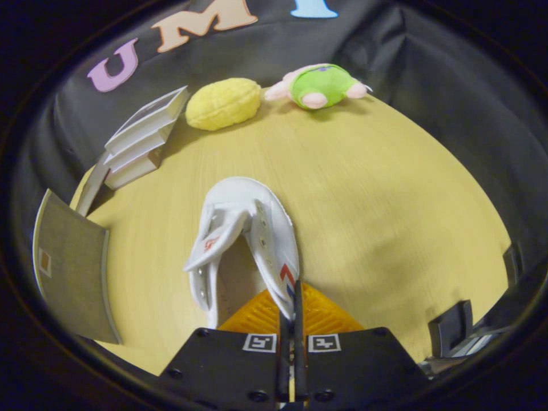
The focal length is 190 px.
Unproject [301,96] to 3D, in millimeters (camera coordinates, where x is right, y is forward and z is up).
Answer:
(42, 281, 225)

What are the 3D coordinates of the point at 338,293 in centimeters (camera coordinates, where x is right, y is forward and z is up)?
(5.7, 14.8, -9.3)

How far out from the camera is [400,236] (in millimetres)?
168

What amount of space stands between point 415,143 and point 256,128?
306 millimetres

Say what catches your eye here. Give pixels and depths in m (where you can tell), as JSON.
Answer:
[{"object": "white shoe", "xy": [245, 228]}, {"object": "yellow plush toy", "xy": [224, 103], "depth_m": 0.286}, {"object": "yellow wooden table", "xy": [382, 200], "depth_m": 0.200}, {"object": "grey flat panel", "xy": [70, 274]}]

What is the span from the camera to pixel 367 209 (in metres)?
0.20

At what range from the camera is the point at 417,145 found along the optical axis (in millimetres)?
247

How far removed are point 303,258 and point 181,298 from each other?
0.15m

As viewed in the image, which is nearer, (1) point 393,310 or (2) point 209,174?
(1) point 393,310

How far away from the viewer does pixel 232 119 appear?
12.76 inches

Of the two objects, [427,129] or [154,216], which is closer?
[154,216]

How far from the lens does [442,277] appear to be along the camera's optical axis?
0.415 feet

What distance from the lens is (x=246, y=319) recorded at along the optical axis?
0.09m

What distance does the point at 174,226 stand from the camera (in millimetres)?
226

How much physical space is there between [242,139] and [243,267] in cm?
25.7

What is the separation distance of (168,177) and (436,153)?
485 millimetres

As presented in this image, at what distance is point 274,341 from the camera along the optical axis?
0.201 ft

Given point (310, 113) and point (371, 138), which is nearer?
point (371, 138)
